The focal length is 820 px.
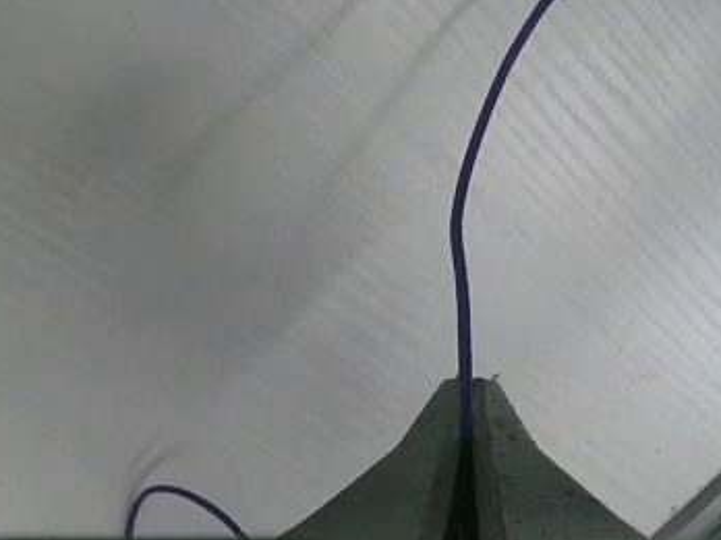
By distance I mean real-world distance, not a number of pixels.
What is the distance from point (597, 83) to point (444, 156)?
0.040m

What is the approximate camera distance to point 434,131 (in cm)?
18.8

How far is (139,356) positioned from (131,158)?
0.049m

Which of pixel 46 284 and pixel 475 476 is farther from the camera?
pixel 46 284

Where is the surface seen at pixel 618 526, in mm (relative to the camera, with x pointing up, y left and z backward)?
(-26, -25, -77)

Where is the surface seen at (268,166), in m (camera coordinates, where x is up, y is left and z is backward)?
(0.023, 0.022, -0.188)

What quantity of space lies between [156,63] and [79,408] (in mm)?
86

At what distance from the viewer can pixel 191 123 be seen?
18.4cm

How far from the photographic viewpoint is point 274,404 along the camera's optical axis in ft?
0.688

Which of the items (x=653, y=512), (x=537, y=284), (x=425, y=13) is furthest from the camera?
(x=653, y=512)

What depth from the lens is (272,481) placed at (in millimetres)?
218

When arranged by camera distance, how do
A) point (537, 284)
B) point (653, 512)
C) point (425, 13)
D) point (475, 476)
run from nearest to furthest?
1. point (475, 476)
2. point (425, 13)
3. point (537, 284)
4. point (653, 512)

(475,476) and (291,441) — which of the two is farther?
(291,441)

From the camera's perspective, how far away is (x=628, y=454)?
0.227 meters

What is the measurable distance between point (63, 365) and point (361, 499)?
133mm

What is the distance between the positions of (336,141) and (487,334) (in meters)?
0.063

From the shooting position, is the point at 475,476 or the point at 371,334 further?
the point at 371,334

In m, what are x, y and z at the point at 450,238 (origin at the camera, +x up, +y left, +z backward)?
(0.007, -0.021, -0.198)

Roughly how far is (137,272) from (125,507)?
0.217 ft

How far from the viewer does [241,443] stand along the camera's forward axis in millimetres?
213

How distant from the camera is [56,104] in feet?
0.592

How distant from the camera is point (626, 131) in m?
0.191

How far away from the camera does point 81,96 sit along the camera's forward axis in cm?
18.0
